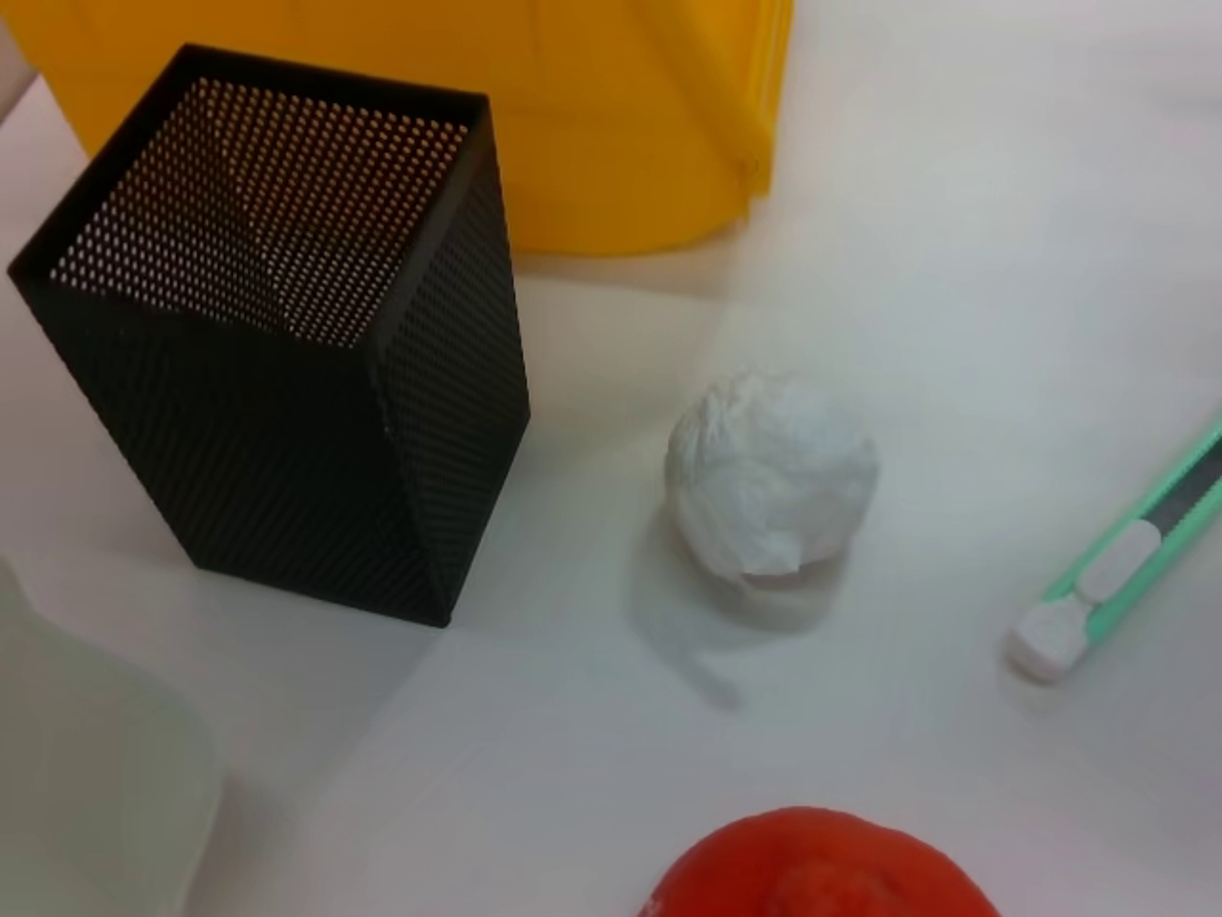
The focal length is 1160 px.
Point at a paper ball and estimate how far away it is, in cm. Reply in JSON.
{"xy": [774, 476], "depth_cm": 27.2}
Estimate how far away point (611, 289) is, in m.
0.357
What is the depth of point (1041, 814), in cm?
26.1
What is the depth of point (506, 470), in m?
0.318
